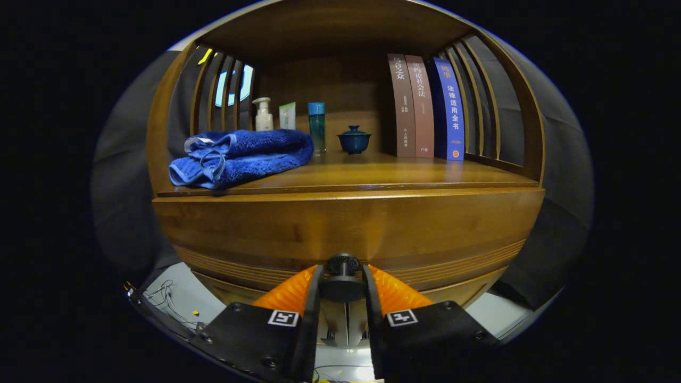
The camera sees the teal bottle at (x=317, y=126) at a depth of 14 in.
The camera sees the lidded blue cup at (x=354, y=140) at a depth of 13 in.
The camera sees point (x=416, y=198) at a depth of 4 in.
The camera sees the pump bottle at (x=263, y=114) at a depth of 13 in.
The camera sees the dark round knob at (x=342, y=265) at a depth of 5 in.
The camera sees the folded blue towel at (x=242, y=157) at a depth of 6 in.
